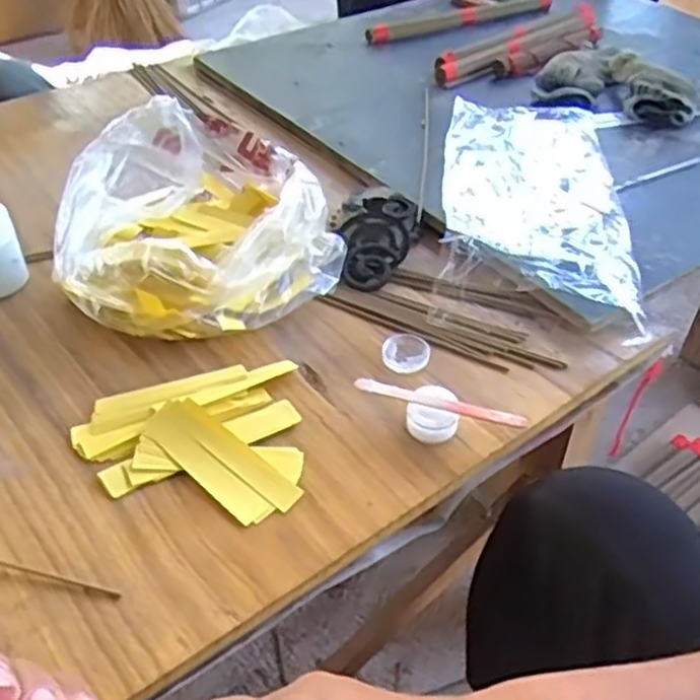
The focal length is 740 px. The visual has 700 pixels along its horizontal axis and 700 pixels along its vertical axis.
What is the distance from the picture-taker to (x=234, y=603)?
0.436m

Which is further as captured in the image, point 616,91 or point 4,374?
point 616,91

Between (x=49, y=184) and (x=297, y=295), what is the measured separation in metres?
0.345

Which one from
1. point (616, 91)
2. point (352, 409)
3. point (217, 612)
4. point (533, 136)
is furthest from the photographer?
point (616, 91)

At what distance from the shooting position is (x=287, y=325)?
2.011 feet

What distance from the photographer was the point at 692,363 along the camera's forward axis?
1172 millimetres

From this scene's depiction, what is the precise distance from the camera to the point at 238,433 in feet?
1.718

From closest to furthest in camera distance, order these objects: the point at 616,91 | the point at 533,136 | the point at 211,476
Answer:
the point at 211,476
the point at 533,136
the point at 616,91

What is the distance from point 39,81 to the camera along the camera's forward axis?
977 mm

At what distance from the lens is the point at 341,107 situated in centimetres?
88.4

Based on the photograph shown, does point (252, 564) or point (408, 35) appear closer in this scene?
point (252, 564)

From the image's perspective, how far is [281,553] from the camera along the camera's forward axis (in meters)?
0.462

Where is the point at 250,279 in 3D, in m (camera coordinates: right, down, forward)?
(-0.079, -0.055, 0.581)

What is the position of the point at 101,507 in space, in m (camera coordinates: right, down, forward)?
(-0.162, 0.103, 0.482)

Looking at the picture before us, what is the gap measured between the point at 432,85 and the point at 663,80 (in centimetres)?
26.7

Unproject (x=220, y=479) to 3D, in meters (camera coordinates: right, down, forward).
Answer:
(-0.087, 0.087, 0.497)

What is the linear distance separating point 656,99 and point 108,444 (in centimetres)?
69.5

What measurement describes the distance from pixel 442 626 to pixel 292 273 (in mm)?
489

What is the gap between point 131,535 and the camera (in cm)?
46.7

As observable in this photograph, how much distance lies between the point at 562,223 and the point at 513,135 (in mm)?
167

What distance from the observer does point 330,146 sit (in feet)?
2.669

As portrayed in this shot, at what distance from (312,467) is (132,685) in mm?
175

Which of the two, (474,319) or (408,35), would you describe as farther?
(408,35)
